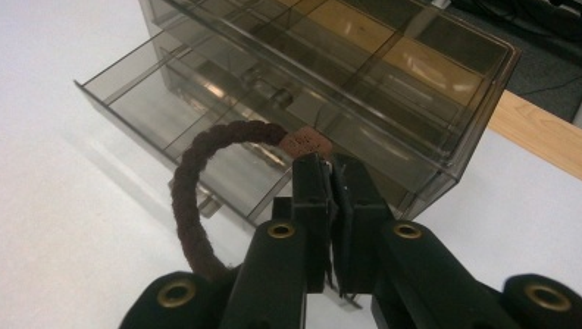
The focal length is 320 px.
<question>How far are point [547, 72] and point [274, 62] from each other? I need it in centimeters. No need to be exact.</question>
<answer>166</answer>
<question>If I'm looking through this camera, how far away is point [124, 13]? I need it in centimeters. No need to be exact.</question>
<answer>35</answer>
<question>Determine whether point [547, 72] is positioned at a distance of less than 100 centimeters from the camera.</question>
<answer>No.</answer>
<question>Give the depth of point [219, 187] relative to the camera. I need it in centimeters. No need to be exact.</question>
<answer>25</answer>
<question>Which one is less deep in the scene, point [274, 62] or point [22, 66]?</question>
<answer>point [274, 62]</answer>
